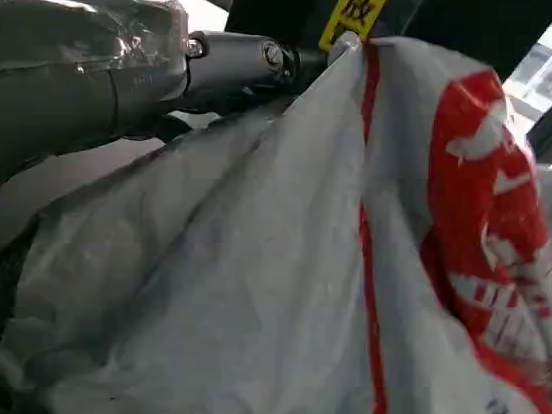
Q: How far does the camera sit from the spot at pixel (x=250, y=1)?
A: Somewhere near 23.3 cm.
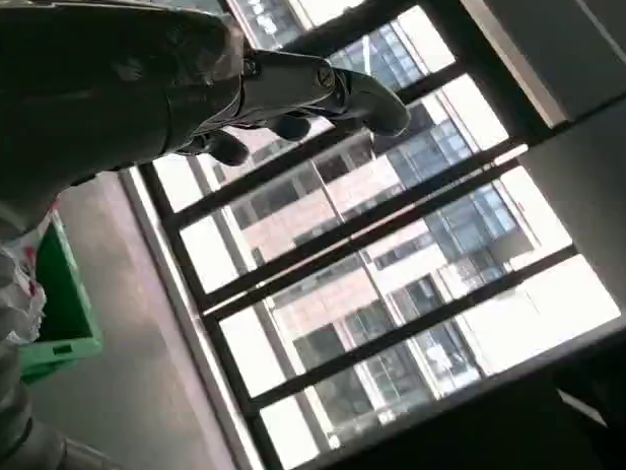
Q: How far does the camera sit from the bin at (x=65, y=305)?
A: Somewhere near 41.5 cm.
